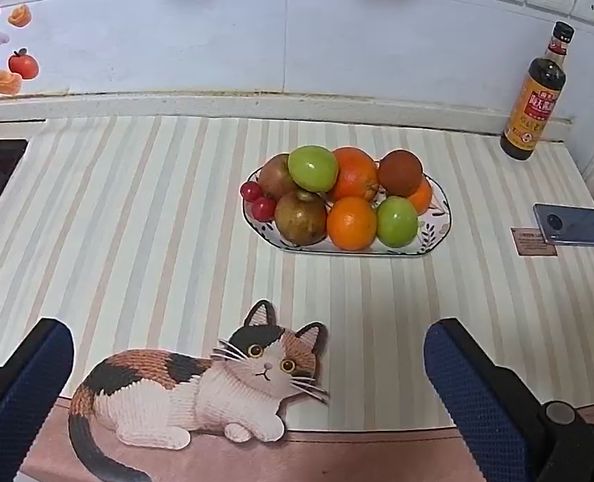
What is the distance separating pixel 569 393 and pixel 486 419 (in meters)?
0.490

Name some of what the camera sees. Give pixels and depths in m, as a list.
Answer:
- striped mat (131,238): 0.530 m
- dark sauce bottle (535,105): 0.579 m
- phone (573,224): 0.584 m
- printed calico cat (201,386): 0.432 m
- oval fruit plate (437,228): 0.551 m

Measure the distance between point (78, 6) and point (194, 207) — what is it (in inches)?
13.72

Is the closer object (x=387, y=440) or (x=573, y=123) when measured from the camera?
(x=387, y=440)

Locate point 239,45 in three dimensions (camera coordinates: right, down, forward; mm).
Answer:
(-80, -284, 579)

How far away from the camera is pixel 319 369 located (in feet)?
1.489

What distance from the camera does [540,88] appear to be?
1.817ft

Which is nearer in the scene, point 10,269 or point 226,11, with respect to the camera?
point 10,269

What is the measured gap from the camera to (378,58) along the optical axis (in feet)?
1.963

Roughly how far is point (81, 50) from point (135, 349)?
464 millimetres

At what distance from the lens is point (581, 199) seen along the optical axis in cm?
62.7

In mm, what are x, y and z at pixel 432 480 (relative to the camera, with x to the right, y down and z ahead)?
(146, 252, 385)

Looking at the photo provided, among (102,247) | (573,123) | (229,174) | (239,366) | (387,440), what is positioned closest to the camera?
(387,440)

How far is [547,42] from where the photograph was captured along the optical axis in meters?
0.551

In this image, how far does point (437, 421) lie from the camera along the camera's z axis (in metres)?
0.424

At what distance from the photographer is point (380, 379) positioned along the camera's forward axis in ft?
1.476

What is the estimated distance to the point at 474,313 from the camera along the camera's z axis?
502mm

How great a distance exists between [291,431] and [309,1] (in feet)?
1.738
